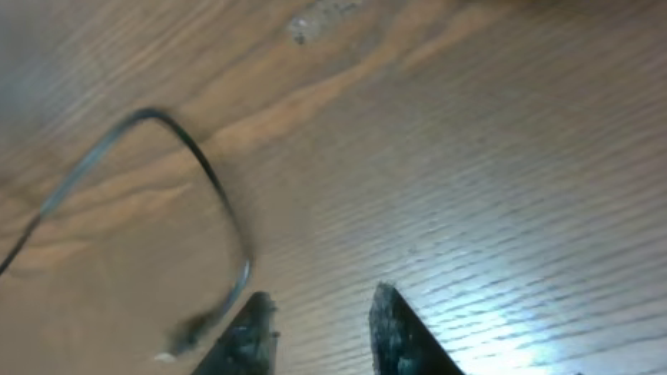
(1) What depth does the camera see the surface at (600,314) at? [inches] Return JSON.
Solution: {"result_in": 8.1}
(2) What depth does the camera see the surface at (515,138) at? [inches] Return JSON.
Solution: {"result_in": 8.1}
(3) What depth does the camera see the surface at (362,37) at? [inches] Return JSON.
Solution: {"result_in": 8.8}
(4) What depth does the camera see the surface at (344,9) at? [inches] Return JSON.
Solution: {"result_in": 8.8}
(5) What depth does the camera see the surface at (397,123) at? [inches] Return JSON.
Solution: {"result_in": 8.8}
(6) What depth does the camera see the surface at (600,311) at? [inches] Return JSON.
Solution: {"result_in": 8.1}
